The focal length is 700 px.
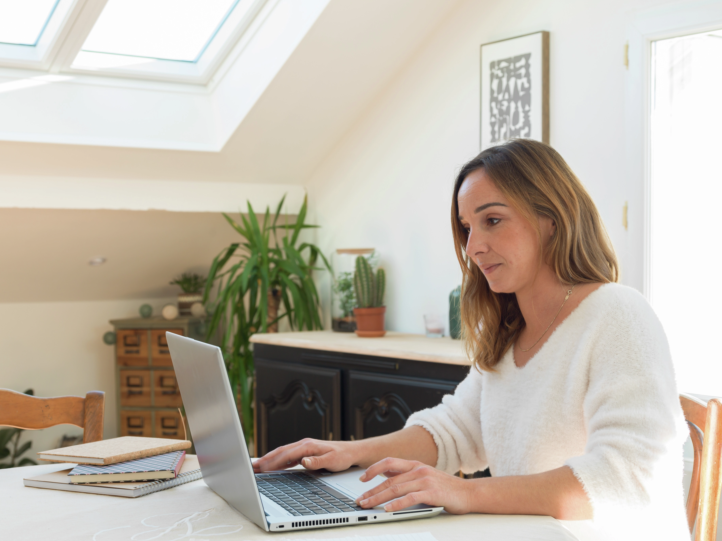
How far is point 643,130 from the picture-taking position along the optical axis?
7.63ft

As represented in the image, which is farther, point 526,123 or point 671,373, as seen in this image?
point 526,123

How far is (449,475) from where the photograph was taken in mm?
1068

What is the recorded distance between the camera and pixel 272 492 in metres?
1.14

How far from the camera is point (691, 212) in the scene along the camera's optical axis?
89.9 inches

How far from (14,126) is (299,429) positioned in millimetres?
1743

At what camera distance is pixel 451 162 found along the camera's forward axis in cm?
298

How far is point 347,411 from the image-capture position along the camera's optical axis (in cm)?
281

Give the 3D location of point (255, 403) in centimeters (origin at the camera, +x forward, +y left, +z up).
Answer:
(329, 49, -62)

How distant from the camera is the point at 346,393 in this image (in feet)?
9.21

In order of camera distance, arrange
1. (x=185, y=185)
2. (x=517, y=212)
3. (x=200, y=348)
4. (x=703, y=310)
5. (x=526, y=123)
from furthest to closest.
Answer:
(x=185, y=185) > (x=526, y=123) > (x=703, y=310) > (x=517, y=212) > (x=200, y=348)

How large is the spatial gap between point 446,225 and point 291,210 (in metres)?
1.10

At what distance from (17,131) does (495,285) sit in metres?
2.37

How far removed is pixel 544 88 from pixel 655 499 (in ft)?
6.07

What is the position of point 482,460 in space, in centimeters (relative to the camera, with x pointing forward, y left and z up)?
(150, -26, -41)

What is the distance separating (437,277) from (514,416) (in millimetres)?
1705

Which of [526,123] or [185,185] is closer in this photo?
[526,123]

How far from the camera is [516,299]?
1.50m

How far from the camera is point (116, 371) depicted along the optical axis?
4.11 m

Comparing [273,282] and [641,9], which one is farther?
[273,282]

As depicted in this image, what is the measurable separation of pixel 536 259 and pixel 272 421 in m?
2.12

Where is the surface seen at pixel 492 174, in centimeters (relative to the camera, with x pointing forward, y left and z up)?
(136, -25, 18)

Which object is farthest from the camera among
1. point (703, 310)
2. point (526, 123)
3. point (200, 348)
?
point (526, 123)
